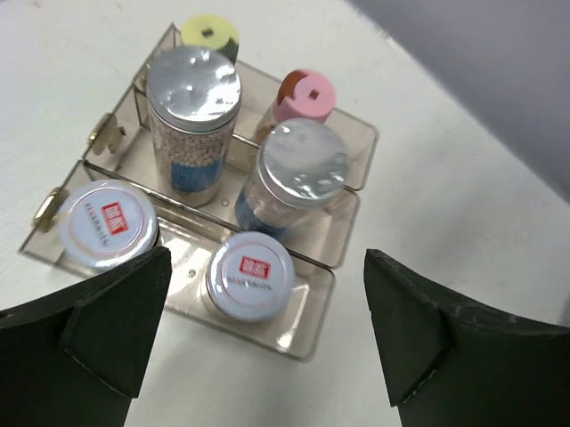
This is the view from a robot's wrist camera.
Q1. From the wrist camera, does the tray at x=191, y=235 show up left or right of the gripper?
A1. Left.

Q2. Measured only along the gripper's pointing direction, how far away from the fingertips is the jar at x=194, y=86?
A2. 11.3 cm.

Q3. how far is the hand from the pink-capped bottle at the finger tips
A3. 18.1 cm.

Q4. Project the fingertip-to-tray at x=191, y=235 vector onto the approach axis: how long is it?
A4. 11.8 cm.

Q5. Looking at this frame, should the TCP go left to align with the jar at x=194, y=86? (yes/no)
A5. Yes.

